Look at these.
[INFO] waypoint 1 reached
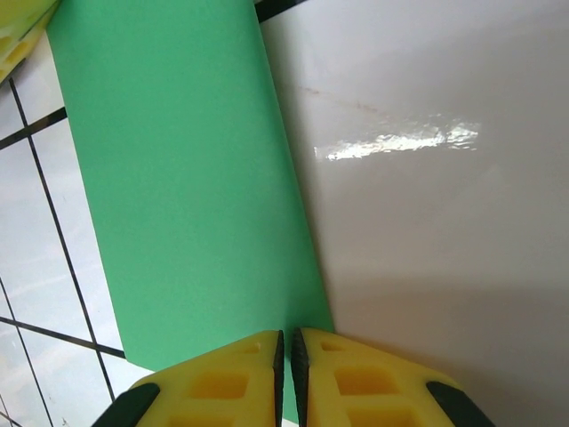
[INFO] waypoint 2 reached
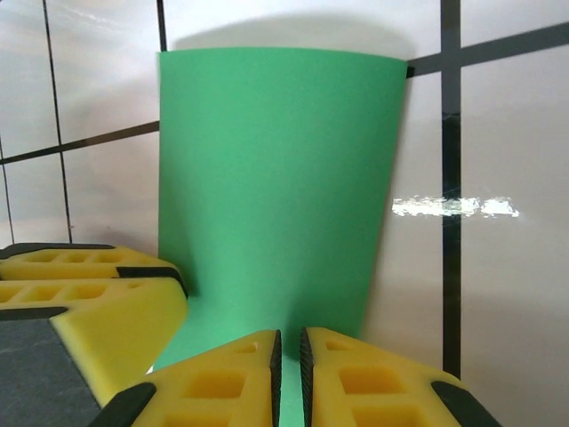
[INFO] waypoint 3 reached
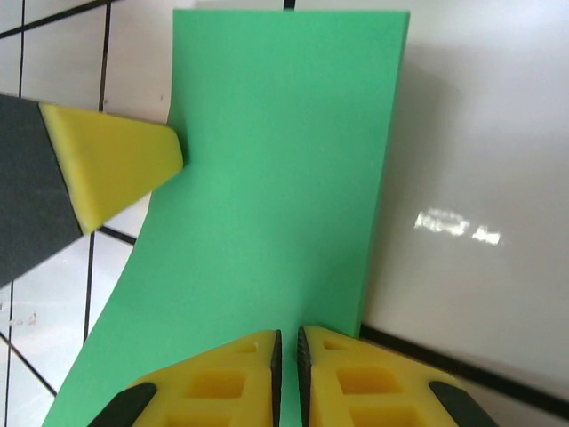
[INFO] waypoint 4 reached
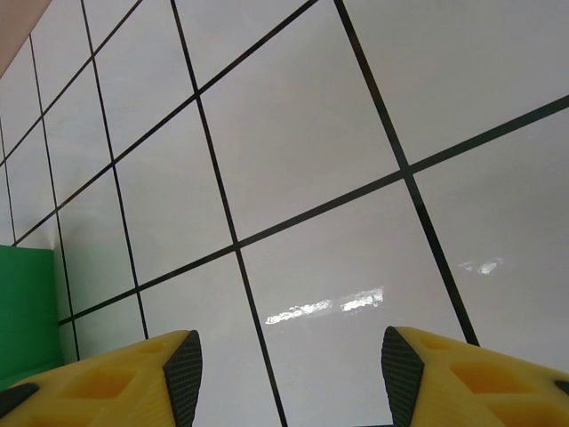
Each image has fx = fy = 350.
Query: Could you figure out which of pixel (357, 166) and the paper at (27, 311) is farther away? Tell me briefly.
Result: the paper at (27, 311)
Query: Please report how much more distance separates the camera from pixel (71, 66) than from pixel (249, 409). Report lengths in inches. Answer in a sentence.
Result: My estimate is 4.8 inches.
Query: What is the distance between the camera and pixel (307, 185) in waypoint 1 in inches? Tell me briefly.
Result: Depth: 3.2 inches.
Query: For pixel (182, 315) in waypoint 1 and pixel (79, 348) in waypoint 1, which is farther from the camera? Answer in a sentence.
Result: Pixel (79, 348) in waypoint 1 is further.
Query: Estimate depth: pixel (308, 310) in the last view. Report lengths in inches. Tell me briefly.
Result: 6.8 inches from the camera.
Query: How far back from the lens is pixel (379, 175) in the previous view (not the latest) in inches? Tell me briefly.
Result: Looks like 3.0 inches.
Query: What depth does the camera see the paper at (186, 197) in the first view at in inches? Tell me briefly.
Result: Somewhere near 4.0 inches.
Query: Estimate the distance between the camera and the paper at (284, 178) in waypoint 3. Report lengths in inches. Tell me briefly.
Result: 3.6 inches, roughly.
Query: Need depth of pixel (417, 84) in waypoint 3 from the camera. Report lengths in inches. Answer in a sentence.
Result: That's 3.0 inches.
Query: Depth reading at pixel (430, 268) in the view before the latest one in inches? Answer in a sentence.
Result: I'd say 3.0 inches.
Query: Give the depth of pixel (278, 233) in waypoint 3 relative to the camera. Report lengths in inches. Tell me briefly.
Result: Maybe 3.7 inches.
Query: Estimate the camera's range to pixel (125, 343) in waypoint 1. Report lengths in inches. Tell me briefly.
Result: Somewhere near 5.7 inches.
